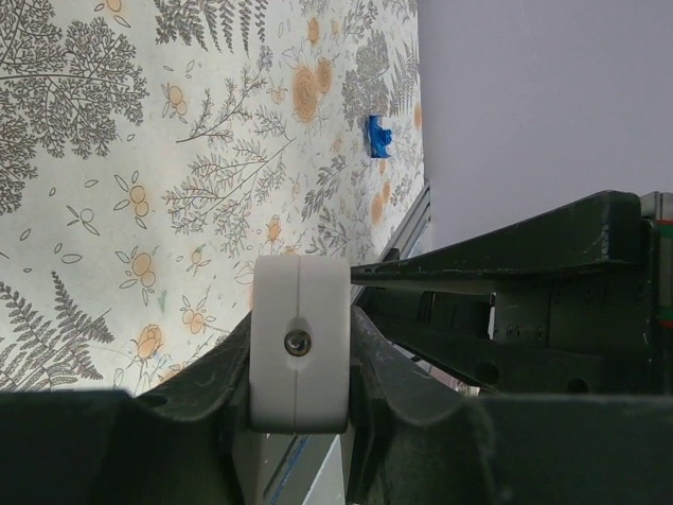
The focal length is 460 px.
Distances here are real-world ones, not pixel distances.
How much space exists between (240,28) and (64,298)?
0.660ft

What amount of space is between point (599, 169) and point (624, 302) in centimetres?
65.5

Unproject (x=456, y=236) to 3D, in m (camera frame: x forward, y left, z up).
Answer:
(0.844, -0.218, 0.030)

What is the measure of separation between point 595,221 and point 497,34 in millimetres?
621

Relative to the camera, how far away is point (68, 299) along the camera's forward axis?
0.655ft

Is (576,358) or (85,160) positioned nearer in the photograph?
(576,358)

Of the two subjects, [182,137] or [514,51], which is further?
[514,51]

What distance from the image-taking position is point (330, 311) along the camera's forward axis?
9.5 cm

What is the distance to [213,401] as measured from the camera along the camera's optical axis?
7.4 centimetres

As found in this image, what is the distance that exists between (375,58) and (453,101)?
0.243m

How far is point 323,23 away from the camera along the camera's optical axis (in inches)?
15.74

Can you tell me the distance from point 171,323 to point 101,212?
0.261 feet

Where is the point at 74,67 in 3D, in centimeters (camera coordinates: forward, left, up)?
(19.2, 11.4, 8.0)

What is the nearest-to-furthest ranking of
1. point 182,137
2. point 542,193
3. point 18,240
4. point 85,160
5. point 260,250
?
point 18,240
point 85,160
point 182,137
point 260,250
point 542,193

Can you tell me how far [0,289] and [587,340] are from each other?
0.215 metres

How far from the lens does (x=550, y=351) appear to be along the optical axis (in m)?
0.144

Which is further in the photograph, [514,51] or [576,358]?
[514,51]

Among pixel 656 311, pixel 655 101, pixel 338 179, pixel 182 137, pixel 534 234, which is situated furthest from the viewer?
pixel 655 101

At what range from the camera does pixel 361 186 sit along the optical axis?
51.9cm

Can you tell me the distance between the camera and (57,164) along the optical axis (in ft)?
0.621

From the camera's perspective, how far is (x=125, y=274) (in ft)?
0.748

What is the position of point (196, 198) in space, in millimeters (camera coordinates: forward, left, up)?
(272, 85, 32)

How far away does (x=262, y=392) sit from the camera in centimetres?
9.3
